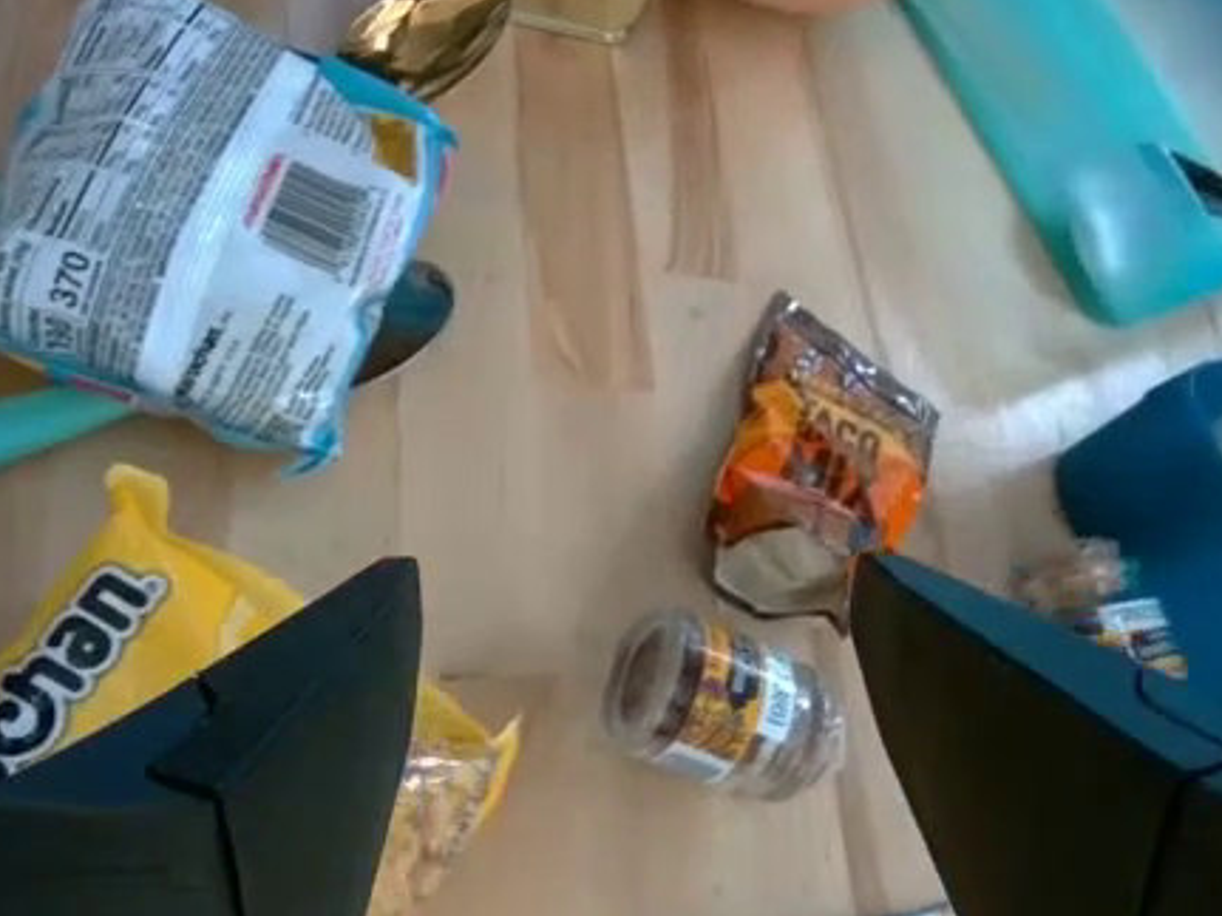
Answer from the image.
the small jar located at <724, 707> breadth: 3.9 cm
distant one of the red snack packet located at <817, 469>, the white snack bag located at <194, 214>: the red snack packet
distance from camera to the yellow ramen packet located at <97, 665>: 18.3 cm
d(the red snack packet located at <817, 469>, the yellow ramen packet located at <97, 665>): 20.9 cm
